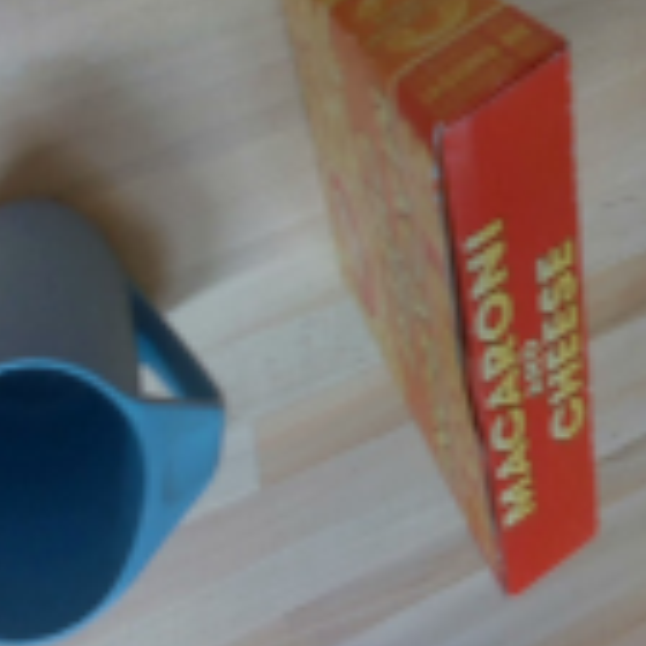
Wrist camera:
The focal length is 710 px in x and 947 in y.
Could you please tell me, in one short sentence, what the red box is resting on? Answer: The red box is resting on a light wooden surface.
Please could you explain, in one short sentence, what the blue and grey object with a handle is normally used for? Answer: It is normally used for holding and drinking beverages.
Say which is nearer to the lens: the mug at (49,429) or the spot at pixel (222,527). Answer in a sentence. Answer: Out of the mug at (49,429) and the spot at pixel (222,527), closest to the camera is the mug at (49,429).
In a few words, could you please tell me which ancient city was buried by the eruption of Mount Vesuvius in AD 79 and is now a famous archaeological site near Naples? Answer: Pompeii
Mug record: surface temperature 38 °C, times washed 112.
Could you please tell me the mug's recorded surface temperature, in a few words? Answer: 38 °C
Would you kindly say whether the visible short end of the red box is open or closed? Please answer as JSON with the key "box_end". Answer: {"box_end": "closed"}
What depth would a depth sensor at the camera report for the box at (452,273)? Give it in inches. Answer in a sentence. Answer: The image puts the box at (452,273) at a depth of 7.1 inches.
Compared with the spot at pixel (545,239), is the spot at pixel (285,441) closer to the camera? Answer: No.
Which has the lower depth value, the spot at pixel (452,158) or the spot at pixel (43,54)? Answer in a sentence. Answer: Of the spot at pixel (452,158) and the spot at pixel (43,54), the shallower in depth is the spot at pixel (452,158).
